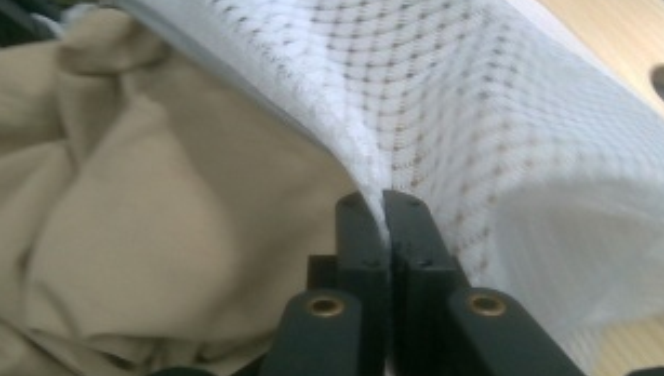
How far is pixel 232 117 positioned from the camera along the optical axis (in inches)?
7.13

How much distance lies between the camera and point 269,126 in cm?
17.7

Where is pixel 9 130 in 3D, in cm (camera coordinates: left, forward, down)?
(13.6, 19.8, -2.4)

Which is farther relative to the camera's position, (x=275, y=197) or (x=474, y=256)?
(x=275, y=197)

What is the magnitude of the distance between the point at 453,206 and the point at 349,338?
0.278 ft

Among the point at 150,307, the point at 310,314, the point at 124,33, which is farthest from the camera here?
the point at 124,33

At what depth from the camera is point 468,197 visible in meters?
0.137

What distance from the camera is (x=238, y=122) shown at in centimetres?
18.0

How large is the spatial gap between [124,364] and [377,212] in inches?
5.45

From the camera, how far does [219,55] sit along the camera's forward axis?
14.8 cm

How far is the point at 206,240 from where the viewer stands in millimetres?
172

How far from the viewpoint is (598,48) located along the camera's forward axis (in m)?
0.358

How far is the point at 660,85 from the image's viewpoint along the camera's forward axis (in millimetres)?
361

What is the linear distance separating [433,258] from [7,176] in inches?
7.05

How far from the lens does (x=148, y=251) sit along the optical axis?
17.0 cm

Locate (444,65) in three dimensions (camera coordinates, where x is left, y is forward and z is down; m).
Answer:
(-0.037, 0.156, -0.040)

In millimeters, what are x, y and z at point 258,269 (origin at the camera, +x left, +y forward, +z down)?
(27, 174, 30)

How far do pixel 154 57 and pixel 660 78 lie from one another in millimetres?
371

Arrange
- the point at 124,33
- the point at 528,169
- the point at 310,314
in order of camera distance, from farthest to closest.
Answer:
the point at 124,33, the point at 528,169, the point at 310,314

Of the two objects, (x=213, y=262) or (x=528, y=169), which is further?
(x=213, y=262)

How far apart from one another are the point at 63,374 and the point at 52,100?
0.115 m

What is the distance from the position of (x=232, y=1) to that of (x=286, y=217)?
75mm

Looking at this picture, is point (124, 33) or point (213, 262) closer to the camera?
point (213, 262)
